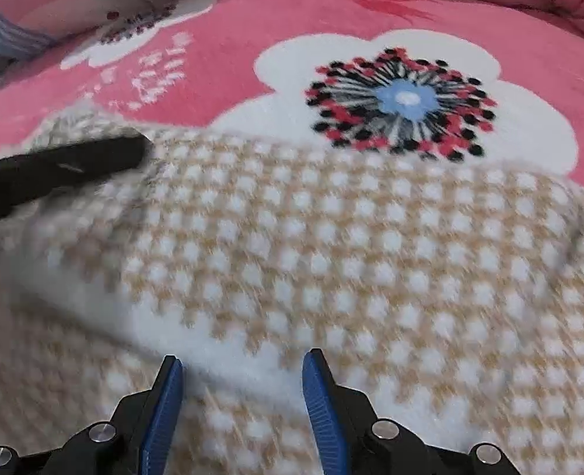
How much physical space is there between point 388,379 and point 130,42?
1.545 ft

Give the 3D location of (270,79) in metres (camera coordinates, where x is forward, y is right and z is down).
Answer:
(0.267, -0.013, -0.126)

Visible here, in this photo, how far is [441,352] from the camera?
0.375ft

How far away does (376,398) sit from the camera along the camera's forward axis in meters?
0.109

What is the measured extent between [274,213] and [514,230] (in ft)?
0.349

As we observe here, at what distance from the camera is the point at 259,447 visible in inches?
4.42

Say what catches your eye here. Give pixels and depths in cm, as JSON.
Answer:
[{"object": "beige-and-white checked fleece garment", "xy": [360, 252], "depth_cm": 14.0}, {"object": "pink flowered blanket", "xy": [244, 59], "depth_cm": 29.2}]

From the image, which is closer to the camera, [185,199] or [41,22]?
[185,199]

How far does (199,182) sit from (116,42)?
0.385m

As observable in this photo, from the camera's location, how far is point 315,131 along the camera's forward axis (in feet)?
0.730

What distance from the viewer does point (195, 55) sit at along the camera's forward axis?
1.037 ft

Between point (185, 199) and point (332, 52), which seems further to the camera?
point (332, 52)

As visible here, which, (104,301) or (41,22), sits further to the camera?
(41,22)

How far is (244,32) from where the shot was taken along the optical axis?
324mm

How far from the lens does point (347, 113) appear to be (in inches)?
9.03

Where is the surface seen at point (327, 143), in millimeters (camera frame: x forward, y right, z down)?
(215, 23, -57)

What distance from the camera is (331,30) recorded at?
30.2cm

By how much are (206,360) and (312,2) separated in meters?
0.387
